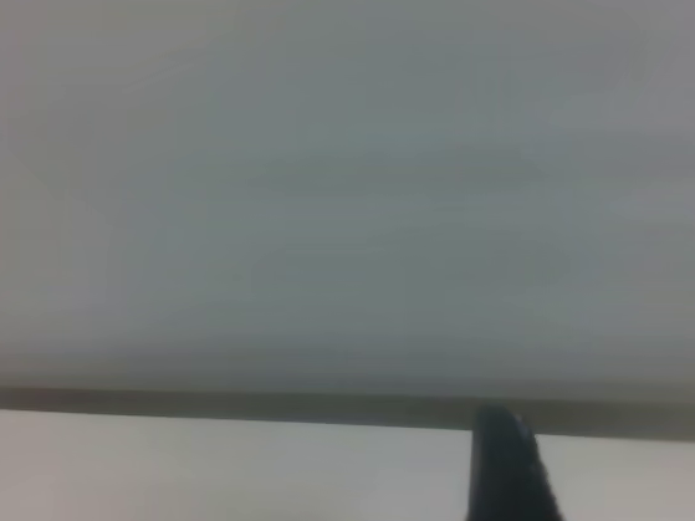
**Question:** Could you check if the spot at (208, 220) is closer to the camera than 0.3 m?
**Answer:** no

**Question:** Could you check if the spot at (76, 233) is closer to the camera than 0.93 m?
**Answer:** yes

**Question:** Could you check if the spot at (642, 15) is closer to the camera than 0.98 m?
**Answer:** yes

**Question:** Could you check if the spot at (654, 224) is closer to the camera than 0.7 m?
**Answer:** yes

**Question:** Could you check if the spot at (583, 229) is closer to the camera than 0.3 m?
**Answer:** no

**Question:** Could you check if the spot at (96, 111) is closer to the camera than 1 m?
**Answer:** yes

